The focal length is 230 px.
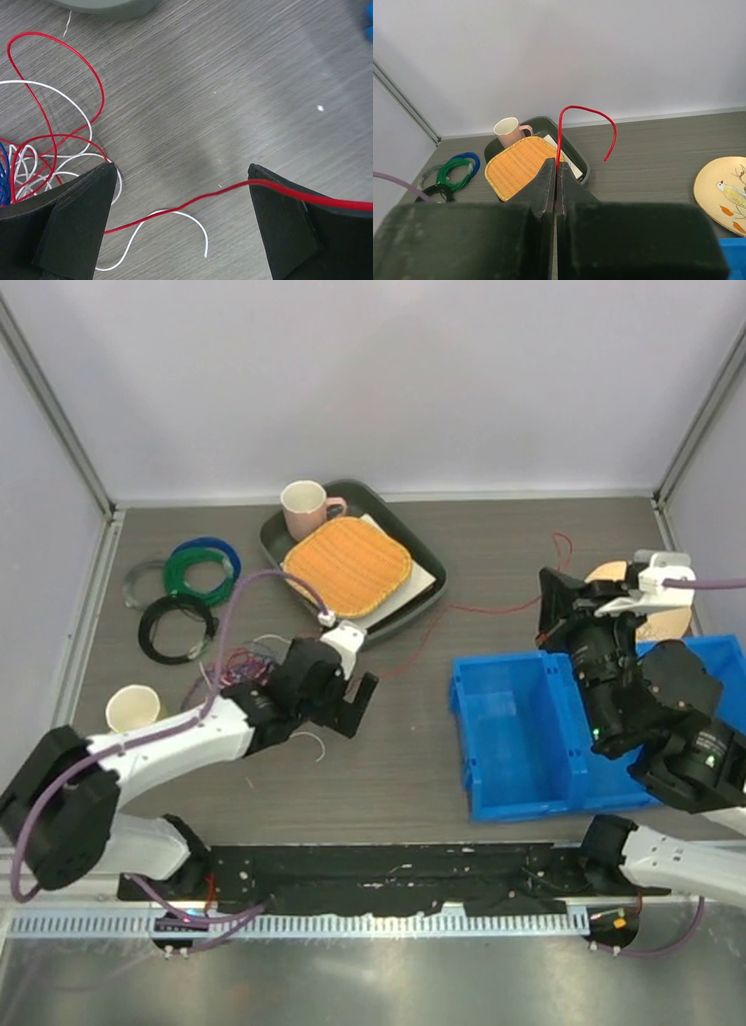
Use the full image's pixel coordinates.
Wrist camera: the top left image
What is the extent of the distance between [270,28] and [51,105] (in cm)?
20.9

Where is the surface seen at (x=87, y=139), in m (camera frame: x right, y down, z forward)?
(-0.093, -0.002, 0.211)

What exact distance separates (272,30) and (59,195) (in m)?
0.20

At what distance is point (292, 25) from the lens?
0.649ft

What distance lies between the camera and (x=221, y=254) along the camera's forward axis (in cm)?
21.5

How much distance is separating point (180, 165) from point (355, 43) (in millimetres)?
187

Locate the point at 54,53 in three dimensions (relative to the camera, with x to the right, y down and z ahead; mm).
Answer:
(-120, -80, 206)

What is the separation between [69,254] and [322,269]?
91mm

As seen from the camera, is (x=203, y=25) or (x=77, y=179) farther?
(x=203, y=25)

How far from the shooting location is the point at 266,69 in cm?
20.1

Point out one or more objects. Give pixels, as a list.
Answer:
- white strand (203,229)

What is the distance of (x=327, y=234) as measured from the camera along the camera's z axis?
0.222 feet

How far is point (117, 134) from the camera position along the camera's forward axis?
21.0cm

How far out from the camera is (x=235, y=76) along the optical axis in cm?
20.3

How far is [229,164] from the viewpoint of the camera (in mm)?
209

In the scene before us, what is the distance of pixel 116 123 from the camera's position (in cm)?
20.9

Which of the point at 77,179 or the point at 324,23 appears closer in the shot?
the point at 77,179

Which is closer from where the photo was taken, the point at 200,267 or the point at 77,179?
the point at 77,179
